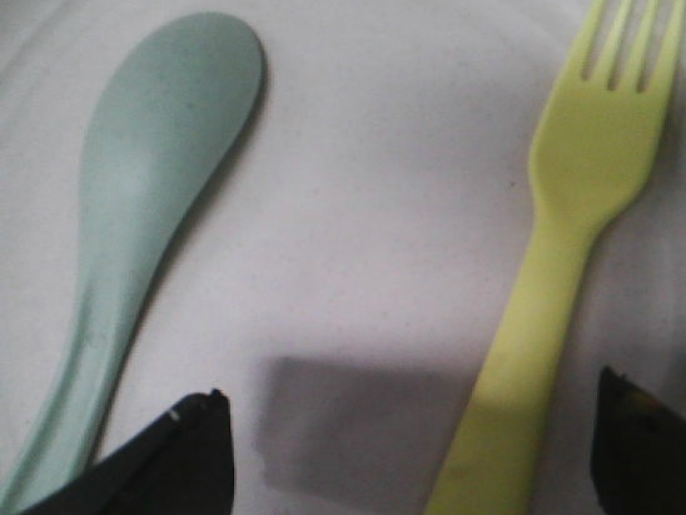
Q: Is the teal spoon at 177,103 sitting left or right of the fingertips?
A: left
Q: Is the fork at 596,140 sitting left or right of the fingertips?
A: right
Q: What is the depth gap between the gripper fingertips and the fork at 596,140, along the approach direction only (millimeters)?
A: roughly 37 millimeters
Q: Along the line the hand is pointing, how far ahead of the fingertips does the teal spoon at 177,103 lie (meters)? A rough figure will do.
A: roughly 0.05 meters
